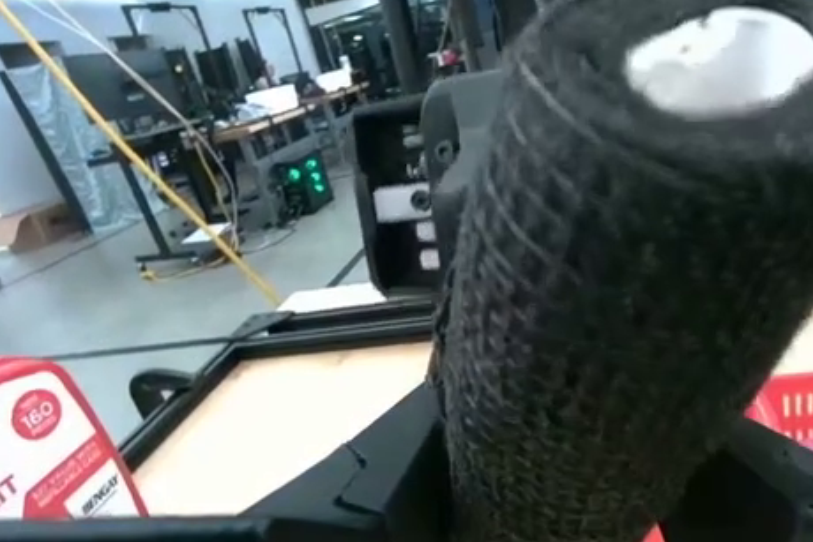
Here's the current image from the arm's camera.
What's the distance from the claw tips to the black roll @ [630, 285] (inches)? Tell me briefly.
Close to 2.6 inches.
